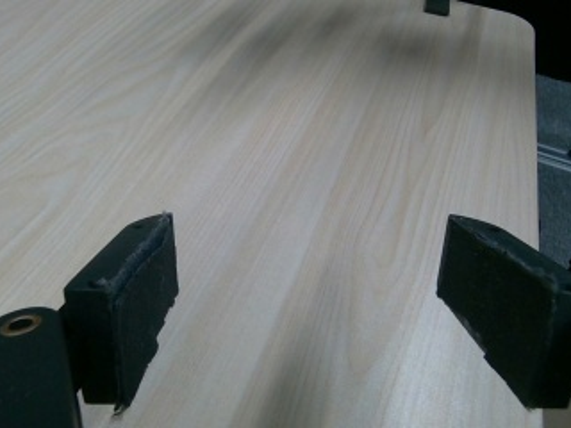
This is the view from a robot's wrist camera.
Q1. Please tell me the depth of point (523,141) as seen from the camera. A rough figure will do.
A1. 24 centimetres.

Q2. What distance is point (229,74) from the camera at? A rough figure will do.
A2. 26 centimetres.

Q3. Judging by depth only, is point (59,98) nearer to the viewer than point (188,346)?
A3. No.

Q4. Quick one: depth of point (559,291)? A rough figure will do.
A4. 7 centimetres.

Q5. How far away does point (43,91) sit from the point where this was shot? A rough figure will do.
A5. 23 centimetres.

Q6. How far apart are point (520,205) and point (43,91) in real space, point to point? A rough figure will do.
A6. 28 centimetres.

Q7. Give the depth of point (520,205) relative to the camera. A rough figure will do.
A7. 21 centimetres.

